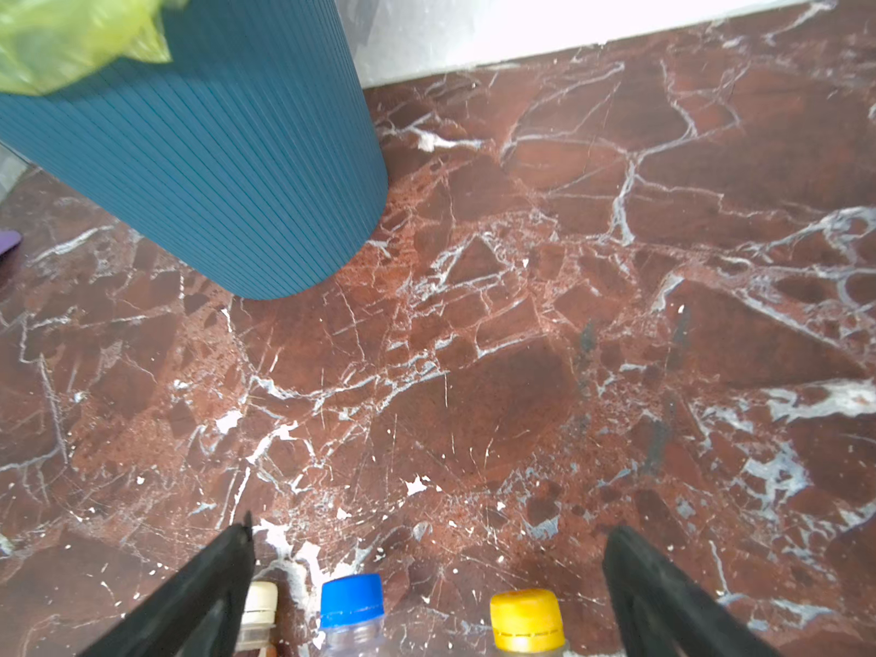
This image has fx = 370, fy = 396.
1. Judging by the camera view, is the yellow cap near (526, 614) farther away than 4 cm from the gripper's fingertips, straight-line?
Yes.
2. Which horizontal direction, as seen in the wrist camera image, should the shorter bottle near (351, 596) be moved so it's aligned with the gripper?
right
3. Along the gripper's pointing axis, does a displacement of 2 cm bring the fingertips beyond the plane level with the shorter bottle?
No.
